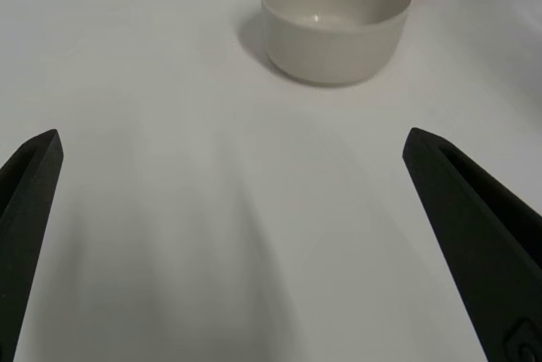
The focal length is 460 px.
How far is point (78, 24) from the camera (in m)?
0.45
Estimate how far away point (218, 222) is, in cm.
27.5
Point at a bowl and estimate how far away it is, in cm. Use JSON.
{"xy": [334, 1], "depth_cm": 40.3}
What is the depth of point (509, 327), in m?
0.08
